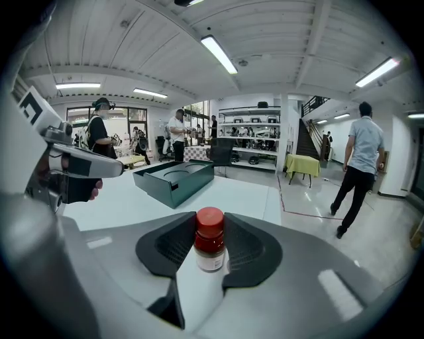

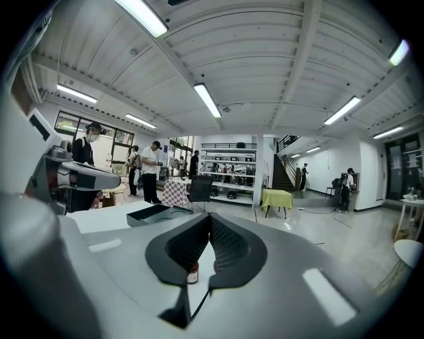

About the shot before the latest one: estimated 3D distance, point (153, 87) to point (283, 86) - 4.41 m
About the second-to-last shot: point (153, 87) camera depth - 2.71 m
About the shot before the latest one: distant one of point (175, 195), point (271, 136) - point (271, 136)
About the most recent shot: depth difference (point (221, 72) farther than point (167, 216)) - 1.03 m
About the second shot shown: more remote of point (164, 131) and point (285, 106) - point (164, 131)
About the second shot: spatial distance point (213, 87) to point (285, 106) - 1.75 m
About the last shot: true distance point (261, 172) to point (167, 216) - 3.41 m
